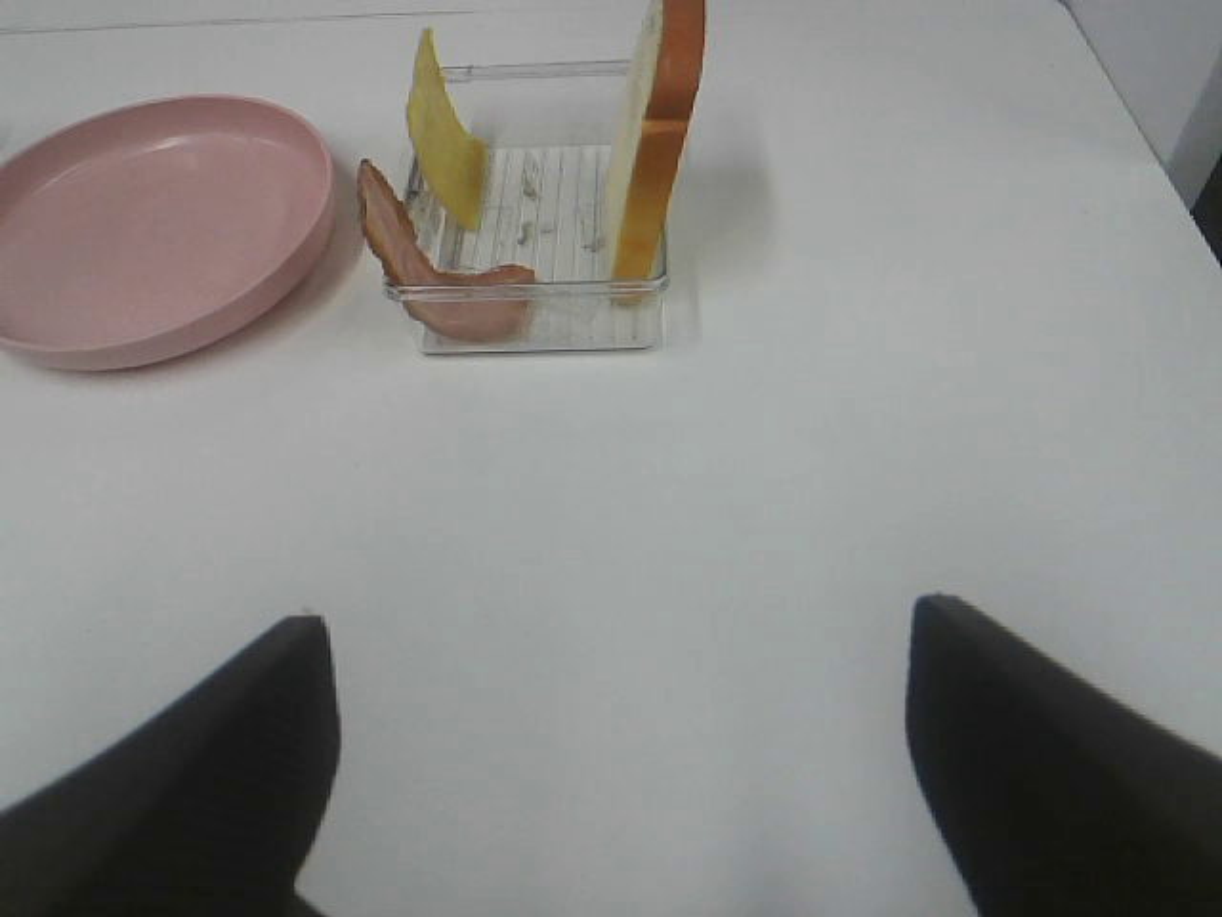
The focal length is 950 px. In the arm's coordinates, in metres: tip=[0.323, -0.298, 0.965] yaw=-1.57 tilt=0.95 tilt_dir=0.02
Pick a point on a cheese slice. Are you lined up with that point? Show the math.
Cheese slice: at (663, 77)
Going straight down, the gripper lands at: (612, 913)
Gap right in the picture ~ 0.025 m
Gap up in the picture ~ 0.309 m
Picture right, in the arm's axes = (cos(yaw), sin(yaw)) = (cos(-1.57), sin(-1.57)) = (0.001, -1.000)
Picture up, in the arm's axes = (-sin(yaw), cos(yaw)) = (1.000, 0.001)
Move = gap right * picture right + gap up * picture up = 0.025 * (0.001, -1.000) + 0.309 * (1.000, 0.001) = (0.309, -0.025) m
New position = tip + move = (0.323, -0.298) + (0.309, -0.025) = (0.632, -0.323) m
Length of the move = sqrt(0.309**2 + (-0.025)**2) = 0.310 m
Lined up (within 0.02 m)? 0.310 >= 0.02, so no
